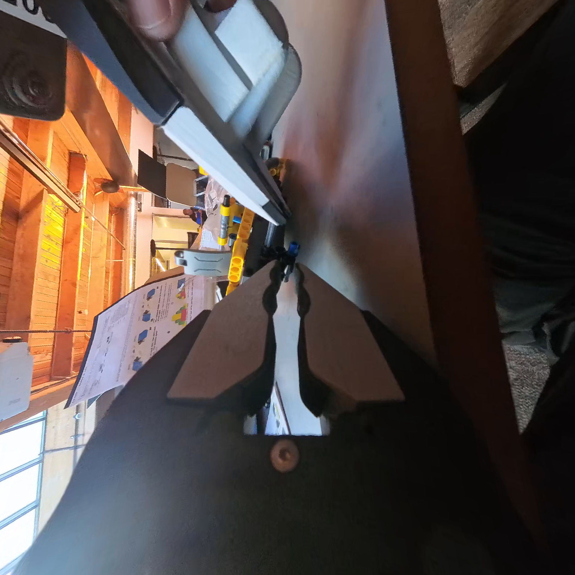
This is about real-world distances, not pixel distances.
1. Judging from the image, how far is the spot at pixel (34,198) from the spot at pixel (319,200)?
about 563.3 centimeters
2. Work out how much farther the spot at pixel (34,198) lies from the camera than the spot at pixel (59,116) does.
about 368.4 centimeters
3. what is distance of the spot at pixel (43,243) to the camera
about 425.1 centimeters
